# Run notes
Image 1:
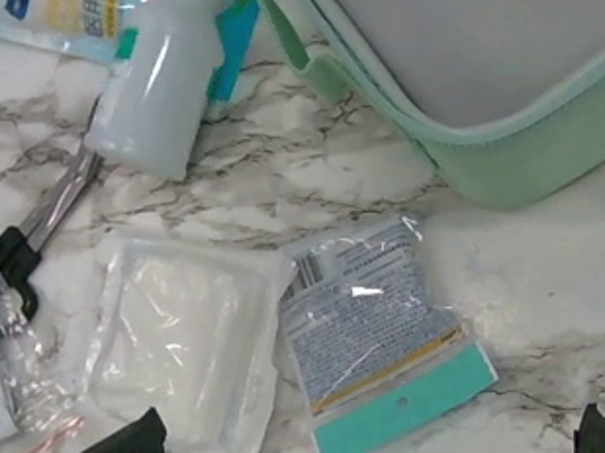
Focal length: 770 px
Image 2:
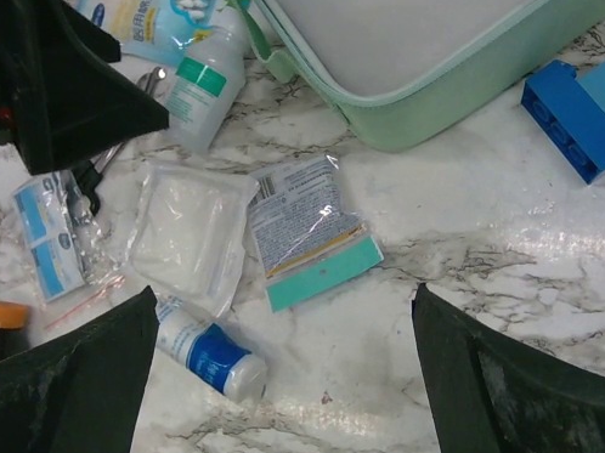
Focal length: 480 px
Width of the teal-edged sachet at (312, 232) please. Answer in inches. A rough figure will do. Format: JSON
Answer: {"estimate_in": 3}
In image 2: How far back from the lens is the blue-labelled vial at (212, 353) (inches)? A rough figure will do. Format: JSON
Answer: {"estimate_in": 12}
